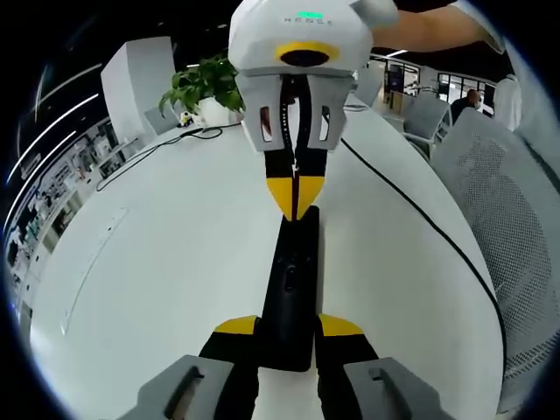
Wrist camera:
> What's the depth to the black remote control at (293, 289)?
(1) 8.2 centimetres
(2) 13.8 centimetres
2
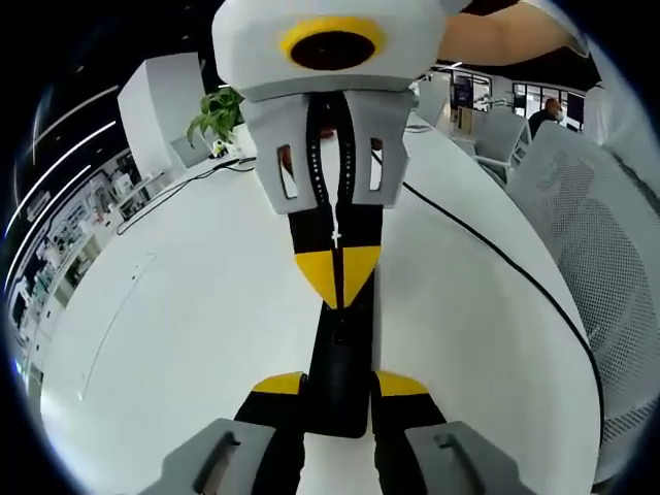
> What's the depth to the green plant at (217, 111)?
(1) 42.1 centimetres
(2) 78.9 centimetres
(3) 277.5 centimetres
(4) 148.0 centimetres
1
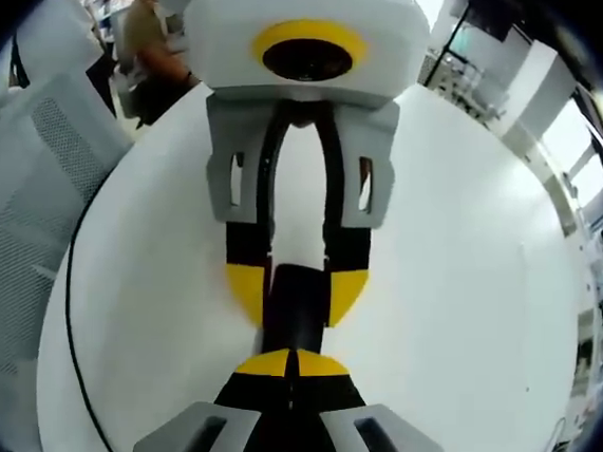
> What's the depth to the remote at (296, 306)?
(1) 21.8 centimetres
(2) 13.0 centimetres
2
